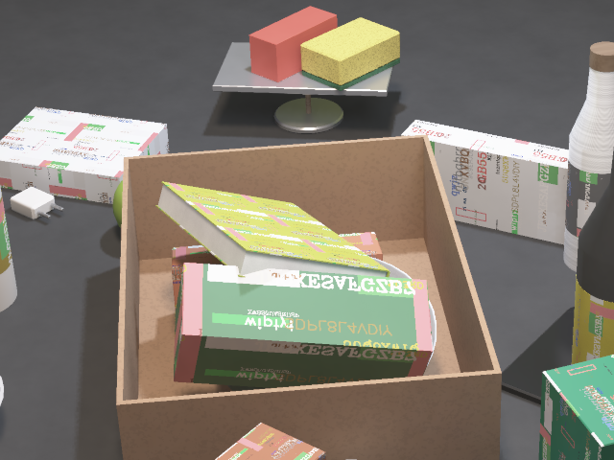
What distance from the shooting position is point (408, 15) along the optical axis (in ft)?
7.062

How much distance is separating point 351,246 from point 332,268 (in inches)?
3.13

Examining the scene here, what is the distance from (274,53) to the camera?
5.986 feet

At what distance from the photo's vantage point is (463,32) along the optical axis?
2.102 meters

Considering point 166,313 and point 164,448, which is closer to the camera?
point 164,448

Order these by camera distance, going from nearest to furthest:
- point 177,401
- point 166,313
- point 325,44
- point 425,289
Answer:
point 177,401
point 425,289
point 166,313
point 325,44

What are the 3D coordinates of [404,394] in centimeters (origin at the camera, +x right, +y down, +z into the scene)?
(7.6, 12.9, 127.6)

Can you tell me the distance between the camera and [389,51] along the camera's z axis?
6.072ft

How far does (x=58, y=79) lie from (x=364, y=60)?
0.427 m

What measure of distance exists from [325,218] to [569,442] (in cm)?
51.2

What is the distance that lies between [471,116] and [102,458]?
2.320 ft

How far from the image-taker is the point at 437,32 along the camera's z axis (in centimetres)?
210.5

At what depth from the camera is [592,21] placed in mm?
2113

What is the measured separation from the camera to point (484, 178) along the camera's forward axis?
1.659m

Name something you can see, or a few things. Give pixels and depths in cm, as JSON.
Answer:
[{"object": "block", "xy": [286, 42], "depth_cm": 183.0}, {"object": "charger", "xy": [34, 203], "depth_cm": 173.6}]

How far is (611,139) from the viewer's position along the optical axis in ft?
5.018

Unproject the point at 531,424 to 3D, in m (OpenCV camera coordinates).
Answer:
(0.193, 0.168, 1.409)

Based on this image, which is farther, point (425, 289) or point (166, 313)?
point (166, 313)
